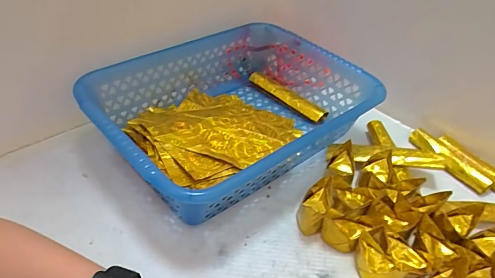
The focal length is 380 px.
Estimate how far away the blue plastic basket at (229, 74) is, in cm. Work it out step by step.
Opposite edges: (74, 85), (385, 95)
Actual size ≈ 39.4 cm
Apparent size = √((385 − 74)² + (95 − 85)²) = 311 px
Distance from the camera = focal length × actual size / apparent size = 380 × 39.4 / 311 = 48.1 cm
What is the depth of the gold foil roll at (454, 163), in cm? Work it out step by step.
Opposite edges: (412, 131), (494, 188)
Actual size ≈ 13.2 cm
Apparent size = √((494 − 412)² + (188 − 131)²) = 100 px
Distance from the camera = focal length × actual size / apparent size = 380 × 13.2 / 100 = 50.2 cm
